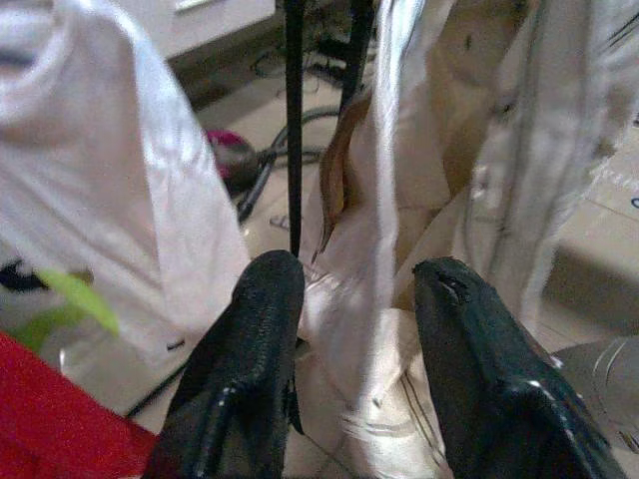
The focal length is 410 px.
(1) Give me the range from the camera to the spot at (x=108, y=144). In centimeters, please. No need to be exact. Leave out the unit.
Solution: 32
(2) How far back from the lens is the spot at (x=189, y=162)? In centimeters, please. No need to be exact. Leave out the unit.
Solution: 31
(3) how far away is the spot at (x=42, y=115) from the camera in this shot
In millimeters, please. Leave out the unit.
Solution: 294
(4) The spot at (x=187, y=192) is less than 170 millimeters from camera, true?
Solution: No.
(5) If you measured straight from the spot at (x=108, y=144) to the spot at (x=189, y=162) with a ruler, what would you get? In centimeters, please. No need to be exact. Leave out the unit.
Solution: 7
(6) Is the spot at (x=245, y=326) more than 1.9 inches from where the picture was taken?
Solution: Yes.
